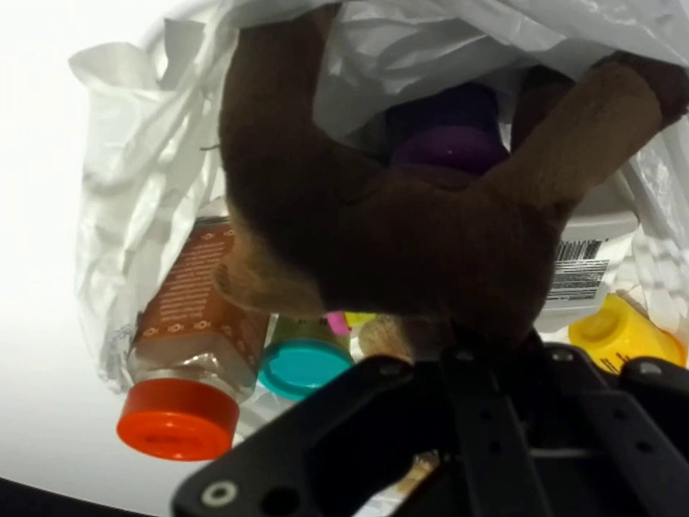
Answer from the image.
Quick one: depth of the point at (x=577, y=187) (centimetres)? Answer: ~13.1 cm
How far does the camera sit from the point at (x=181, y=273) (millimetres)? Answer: ~244 mm
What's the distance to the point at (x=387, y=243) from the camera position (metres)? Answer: ~0.137 m
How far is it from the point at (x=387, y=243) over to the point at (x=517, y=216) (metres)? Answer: ~0.034 m
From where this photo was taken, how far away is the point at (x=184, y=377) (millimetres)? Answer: ~208 mm
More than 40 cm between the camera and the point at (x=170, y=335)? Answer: no
